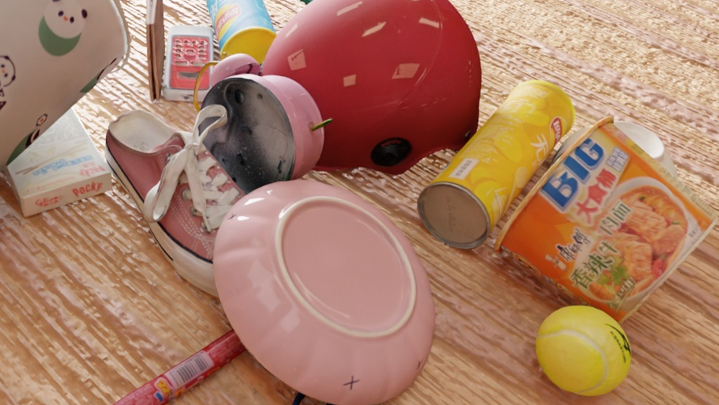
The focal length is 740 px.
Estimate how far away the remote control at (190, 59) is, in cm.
85.4
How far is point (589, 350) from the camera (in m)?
0.526
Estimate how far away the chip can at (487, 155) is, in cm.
72.0
